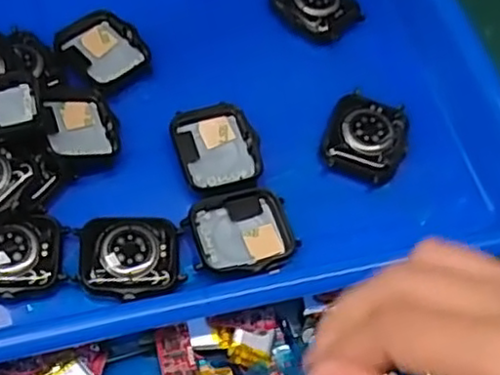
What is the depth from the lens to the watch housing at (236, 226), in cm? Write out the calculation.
Edge pixels: (190, 230), (292, 231)
True size parallel to the image plane ~ 4.6 cm
Size in pixels = sqrt((292 - 190)**2 + (231 - 230)**2) = 102 px
Focal length ~ 680 px
Depth = focal length * true size / size in pixels = 680 * 4.6 / 102 = 30.7 cm
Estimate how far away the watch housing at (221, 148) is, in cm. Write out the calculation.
Edge pixels: (207, 106), (226, 190)
True size parallel to the image plane ~ 4.0 cm
Size in pixels = sqrt((226 - 207)**2 + (190 - 106)**2) = 86 px
Depth = focal length * true size / size in pixels = 680 * 4.0 / 86 = 31.6 cm
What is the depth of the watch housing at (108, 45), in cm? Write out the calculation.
Edge pixels: (79, 18), (124, 85)
True size parallel to the image plane ~ 4.0 cm
Size in pixels = sqrt((124 - 79)**2 + (85 - 18)**2) = 81 px
Depth = focal length * true size / size in pixels = 680 * 4.0 / 81 = 33.6 cm
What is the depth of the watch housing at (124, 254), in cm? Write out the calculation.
Edge pixels: (79, 259), (179, 259)
True size parallel to the image plane ~ 4.3 cm
Size in pixels = 179 - 79 = 100 px
Depth = focal length * true size / size in pixels = 680 * 4.3 / 100 = 29.2 cm
